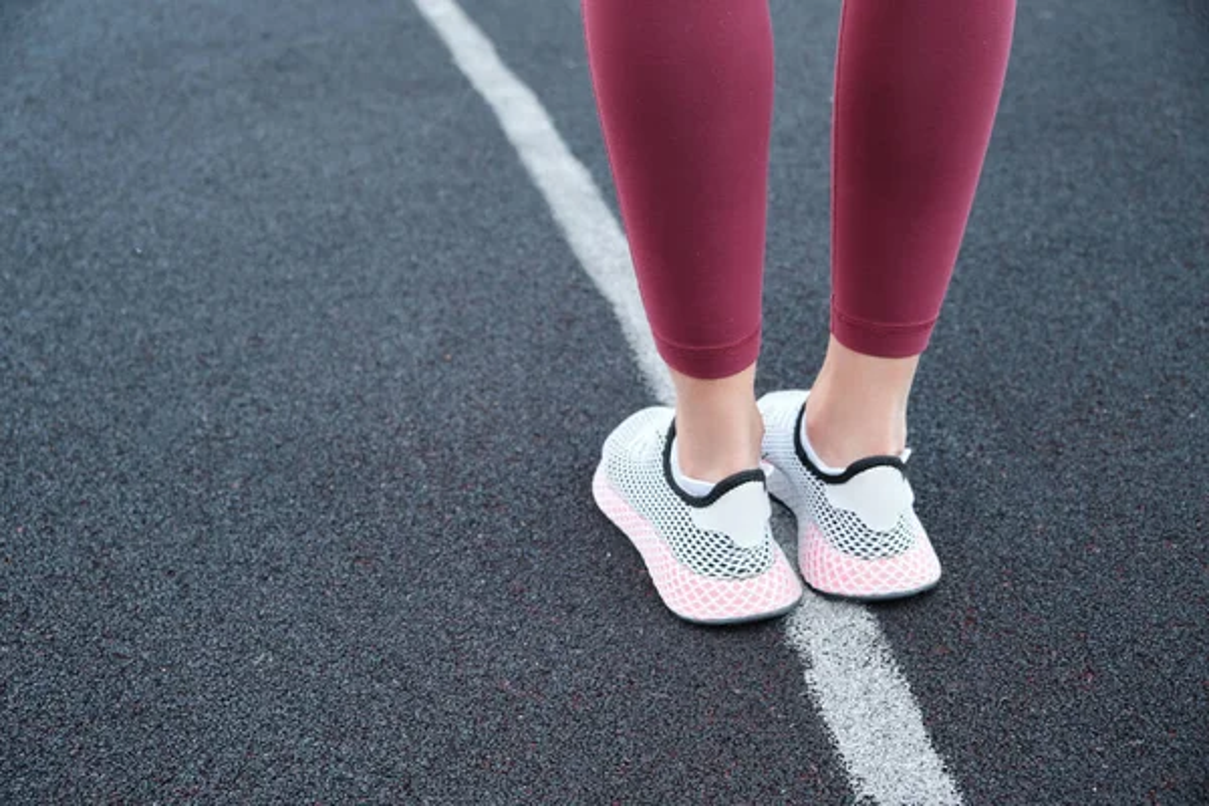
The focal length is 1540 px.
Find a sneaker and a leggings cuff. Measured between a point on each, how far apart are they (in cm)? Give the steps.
Sneaker: at (694, 530), depth ≈ 119.5 cm
Leggings cuff: at (710, 357), depth ≈ 108.3 cm
Gap across the image ≈ 13.1 cm
Depth gap = 119.5 − 108.3 = 11.2 cm
Distance = √(gap across the image² + depth gap²) = √(13.1² + 11.2²) = 17.2 cm
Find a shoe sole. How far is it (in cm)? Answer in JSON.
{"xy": [694, 585], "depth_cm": 118.8}
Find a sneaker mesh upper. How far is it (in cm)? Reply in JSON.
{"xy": [667, 506], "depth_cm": 121.5}
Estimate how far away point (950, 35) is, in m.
0.997
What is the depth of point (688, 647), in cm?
117.1
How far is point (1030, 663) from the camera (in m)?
1.144
